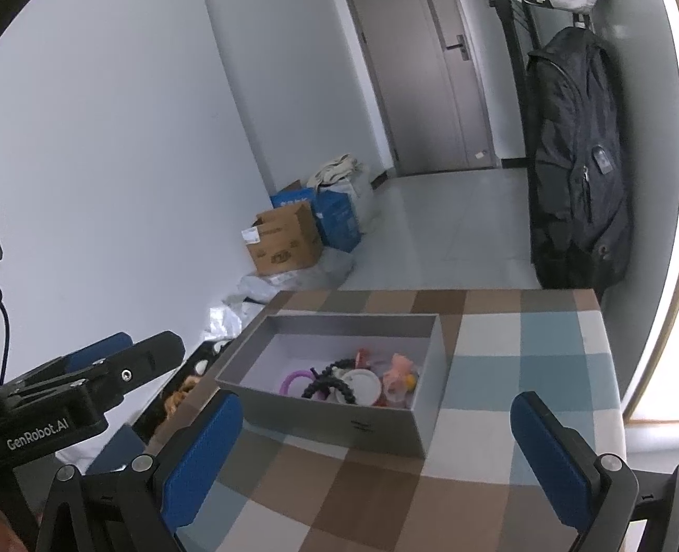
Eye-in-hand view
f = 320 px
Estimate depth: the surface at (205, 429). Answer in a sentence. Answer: From where the picture was taken, the surface at (205, 429) is about 3.1 in away.
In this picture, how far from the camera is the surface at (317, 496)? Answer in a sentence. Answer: Relative to the camera, the surface at (317, 496) sits at a depth of 7.9 in.
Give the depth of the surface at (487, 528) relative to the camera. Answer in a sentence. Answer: Seen from the camera, the surface at (487, 528) lies at a depth of 5.5 in.
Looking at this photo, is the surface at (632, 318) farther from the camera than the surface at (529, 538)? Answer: Yes.
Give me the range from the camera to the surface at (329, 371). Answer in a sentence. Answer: From the look of it, the surface at (329, 371) is 12.4 in from the camera.
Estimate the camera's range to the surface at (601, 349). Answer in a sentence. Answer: The z-distance from the camera to the surface at (601, 349) is 8.4 in.
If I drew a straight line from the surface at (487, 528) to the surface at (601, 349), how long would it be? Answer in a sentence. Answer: From the surface at (487, 528) to the surface at (601, 349) it is 7.5 in.
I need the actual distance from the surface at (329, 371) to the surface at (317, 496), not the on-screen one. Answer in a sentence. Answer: The 3D distance between the surface at (329, 371) and the surface at (317, 496) comes to 5.2 in.
